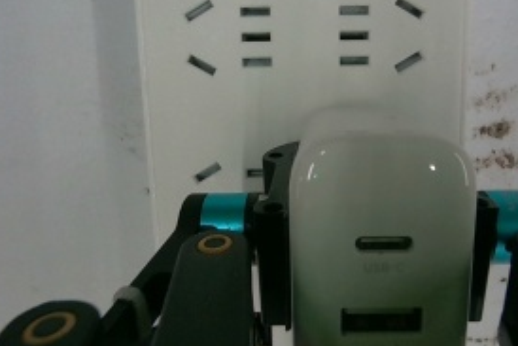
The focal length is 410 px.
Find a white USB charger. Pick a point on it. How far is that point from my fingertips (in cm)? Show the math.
Where the fingertips would meet: at (347, 176), depth ≈ 11.2 cm
White USB charger: at (377, 258), depth ≈ 6.9 cm
Forward = object depth - fingertip depth = 6.9 - 11.2 = -4.3 cm
Right of the fingertips ≈ 0.2 cm
Down from the fingertips ≈ 1.1 cm
Straight-line distance = √(forward² + right² + down²) = √((-4.3)² + 0.2² + 1.1²) = 4.4 cm
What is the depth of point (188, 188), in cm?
11.1
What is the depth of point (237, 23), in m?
0.105
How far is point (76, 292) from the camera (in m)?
0.145
